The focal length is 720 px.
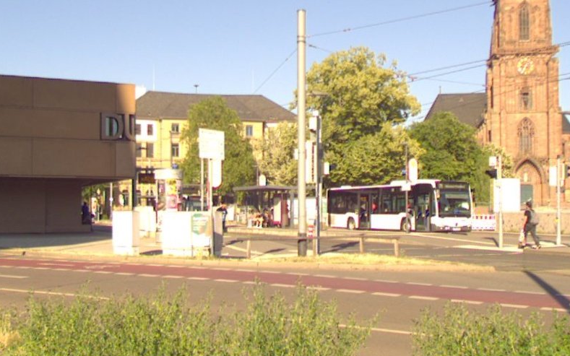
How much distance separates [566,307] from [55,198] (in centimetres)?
3189

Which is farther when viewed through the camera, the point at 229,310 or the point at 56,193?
the point at 56,193

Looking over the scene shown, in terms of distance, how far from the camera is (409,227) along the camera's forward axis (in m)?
40.0

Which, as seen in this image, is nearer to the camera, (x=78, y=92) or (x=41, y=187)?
(x=78, y=92)

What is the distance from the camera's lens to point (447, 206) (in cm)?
3990

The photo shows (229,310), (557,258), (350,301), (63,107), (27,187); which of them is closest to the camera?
(229,310)

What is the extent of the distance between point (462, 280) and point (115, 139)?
24418 mm

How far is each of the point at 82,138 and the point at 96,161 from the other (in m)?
1.27

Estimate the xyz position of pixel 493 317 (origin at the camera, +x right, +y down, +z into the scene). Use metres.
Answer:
(2.89, 1.88, 10.17)

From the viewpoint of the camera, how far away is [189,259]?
19843mm

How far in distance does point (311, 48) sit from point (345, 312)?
40.5 feet

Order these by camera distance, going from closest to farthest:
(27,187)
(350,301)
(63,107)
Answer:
1. (350,301)
2. (63,107)
3. (27,187)

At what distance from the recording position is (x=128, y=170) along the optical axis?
36096 mm

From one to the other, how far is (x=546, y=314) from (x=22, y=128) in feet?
94.9

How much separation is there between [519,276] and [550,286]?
2.05m

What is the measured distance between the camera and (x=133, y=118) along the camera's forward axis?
36727 millimetres

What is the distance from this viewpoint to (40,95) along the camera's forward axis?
34355 millimetres

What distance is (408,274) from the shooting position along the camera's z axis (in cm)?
1617

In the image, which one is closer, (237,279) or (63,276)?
(237,279)

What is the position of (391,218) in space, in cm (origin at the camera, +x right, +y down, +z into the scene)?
(606, 226, 4151)

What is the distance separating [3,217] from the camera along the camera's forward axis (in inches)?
1443

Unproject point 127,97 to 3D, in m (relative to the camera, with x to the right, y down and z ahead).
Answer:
(-8.02, -3.95, 36.30)

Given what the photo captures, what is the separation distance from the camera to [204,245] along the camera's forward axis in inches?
734
